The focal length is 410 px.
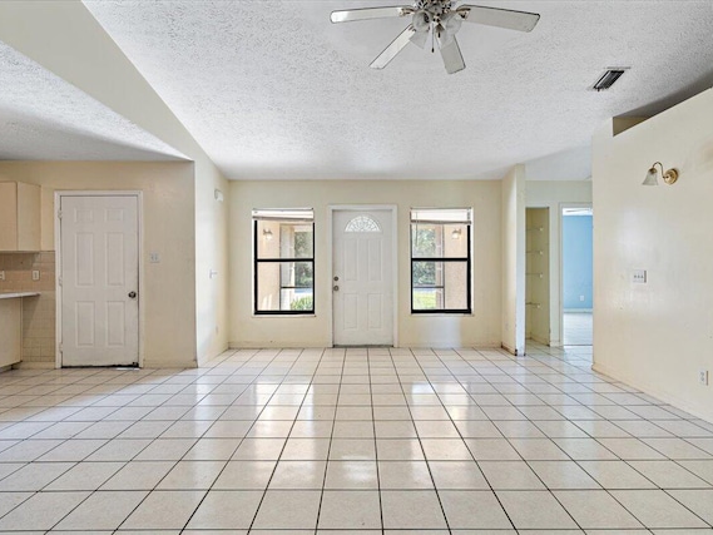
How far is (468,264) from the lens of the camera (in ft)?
20.1

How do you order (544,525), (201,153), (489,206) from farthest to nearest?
1. (489,206)
2. (201,153)
3. (544,525)

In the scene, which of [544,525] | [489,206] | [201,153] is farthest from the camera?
[489,206]

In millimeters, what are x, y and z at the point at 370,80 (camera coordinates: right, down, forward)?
(121, -1632, 3578)

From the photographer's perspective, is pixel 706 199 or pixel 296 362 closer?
pixel 706 199

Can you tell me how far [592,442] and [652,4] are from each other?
295cm

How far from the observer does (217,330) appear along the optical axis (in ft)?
18.2

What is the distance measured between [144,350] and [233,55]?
11.3ft

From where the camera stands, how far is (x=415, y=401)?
3.58m

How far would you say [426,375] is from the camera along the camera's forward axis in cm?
448

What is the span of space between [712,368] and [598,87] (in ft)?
8.13

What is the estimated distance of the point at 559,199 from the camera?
239 inches

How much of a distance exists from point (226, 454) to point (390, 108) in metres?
3.28

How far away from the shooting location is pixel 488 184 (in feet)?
19.7

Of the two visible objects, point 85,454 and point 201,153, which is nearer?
point 85,454

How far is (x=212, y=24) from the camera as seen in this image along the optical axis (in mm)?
2930

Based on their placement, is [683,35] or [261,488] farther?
[683,35]

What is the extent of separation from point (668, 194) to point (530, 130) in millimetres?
1506

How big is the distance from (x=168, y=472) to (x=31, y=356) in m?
3.66

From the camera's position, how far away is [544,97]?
377cm

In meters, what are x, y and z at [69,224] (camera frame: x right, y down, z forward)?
(-3.38, -0.50, 4.89)

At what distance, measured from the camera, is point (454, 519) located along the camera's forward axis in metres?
1.92

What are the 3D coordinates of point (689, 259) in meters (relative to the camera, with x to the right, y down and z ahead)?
(2.65, -0.06, 3.22)
